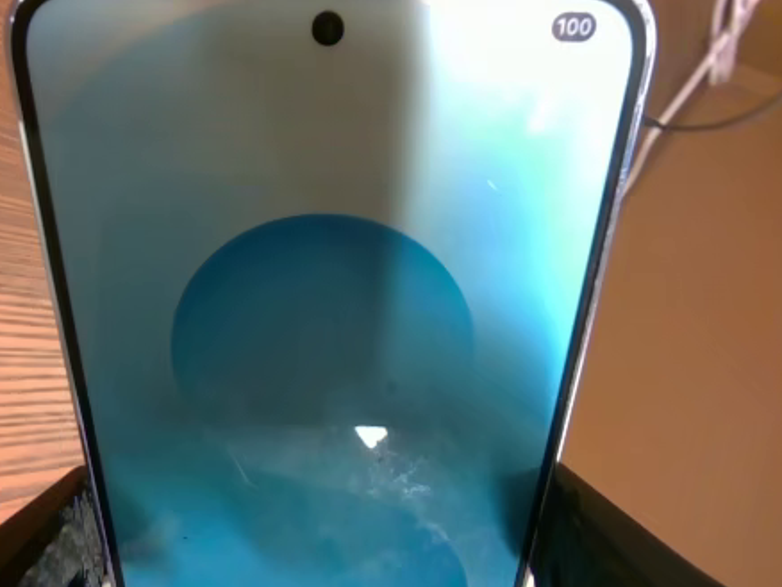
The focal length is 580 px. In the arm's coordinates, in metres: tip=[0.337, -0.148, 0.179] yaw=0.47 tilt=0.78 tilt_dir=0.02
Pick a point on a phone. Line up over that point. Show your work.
Phone: at (329, 145)
Going straight down, the gripper lands at: (311, 495)
Error right in the picture ≈ 0.013 m
Error up in the picture ≈ 0.055 m
Picture right, in the arm's axes = (cos(yaw), sin(yaw)) = (cos(0.47), sin(0.47)) = (0.892, 0.453)
Picture up, in the arm's axes = (-sin(yaw), cos(yaw)) = (-0.453, 0.892)
Move = error right · picture right + error up · picture up = 0.013 · (0.892, 0.453) + 0.055 · (-0.453, 0.892) = (-0.013, 0.055) m
Target = tip + move = (0.337, -0.148) + (-0.013, 0.055) = (0.324, -0.093) m
Length of the move = √((-0.013)² + 0.055²) = 0.057 m
Lined up to begin with (within 0.02 m)? 0.057 ≥ 0.02, so no
